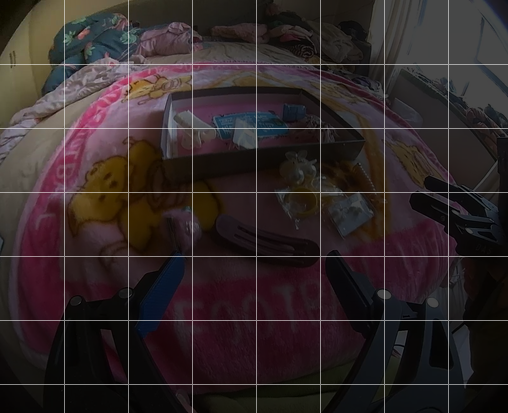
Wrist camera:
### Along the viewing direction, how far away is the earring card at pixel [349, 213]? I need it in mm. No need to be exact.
Roughly 221 mm.

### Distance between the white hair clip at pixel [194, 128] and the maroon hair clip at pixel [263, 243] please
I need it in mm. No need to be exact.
About 166 mm apart.

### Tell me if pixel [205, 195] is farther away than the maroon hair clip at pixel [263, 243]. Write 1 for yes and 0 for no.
1

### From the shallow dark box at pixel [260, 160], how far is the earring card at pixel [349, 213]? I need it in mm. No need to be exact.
Roughly 127 mm.

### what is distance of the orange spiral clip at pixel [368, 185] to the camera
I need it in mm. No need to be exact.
About 252 mm.

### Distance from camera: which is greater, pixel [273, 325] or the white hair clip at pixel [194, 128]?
That would be the white hair clip at pixel [194, 128].

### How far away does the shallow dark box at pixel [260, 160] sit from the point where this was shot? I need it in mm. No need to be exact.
232 mm.

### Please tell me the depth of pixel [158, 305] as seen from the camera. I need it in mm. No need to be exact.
About 73 mm from the camera.

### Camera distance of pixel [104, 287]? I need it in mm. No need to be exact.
Somewhere near 134 mm.

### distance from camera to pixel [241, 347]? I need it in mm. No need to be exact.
138 mm or so.

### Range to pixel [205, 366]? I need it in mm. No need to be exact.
That's 124 mm.

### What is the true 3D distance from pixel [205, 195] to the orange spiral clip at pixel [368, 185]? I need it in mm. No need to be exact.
About 228 mm, straight-line.

